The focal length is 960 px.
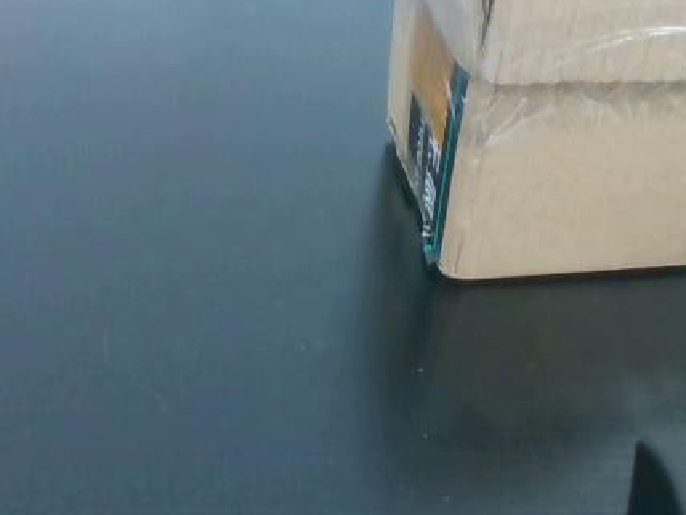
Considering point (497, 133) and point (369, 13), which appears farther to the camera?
point (369, 13)

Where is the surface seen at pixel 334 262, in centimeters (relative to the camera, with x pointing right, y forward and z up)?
(-0.3, 35.8, -0.2)

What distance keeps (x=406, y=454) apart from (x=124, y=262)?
13.3 cm

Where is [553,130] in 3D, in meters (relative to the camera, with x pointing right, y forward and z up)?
(0.067, 0.312, 0.040)

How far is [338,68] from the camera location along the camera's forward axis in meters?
0.478

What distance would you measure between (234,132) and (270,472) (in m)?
0.191

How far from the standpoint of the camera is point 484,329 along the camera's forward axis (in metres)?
0.333

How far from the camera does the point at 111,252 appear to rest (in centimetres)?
36.0

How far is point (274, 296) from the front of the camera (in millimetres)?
342

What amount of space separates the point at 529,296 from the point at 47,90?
0.810 ft

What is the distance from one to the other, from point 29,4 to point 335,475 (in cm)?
35.8

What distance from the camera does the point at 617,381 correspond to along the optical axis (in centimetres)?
31.6

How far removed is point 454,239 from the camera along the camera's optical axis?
1.105 feet

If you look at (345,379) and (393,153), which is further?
(393,153)

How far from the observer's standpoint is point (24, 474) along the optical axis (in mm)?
278

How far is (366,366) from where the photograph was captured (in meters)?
0.316

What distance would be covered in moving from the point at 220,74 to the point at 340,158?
9.3cm

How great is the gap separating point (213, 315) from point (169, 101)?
0.152 meters

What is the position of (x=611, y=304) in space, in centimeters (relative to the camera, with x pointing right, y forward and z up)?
(9.6, 34.6, -1.7)

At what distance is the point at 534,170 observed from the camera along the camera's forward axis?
322mm

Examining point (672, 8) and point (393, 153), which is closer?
point (672, 8)
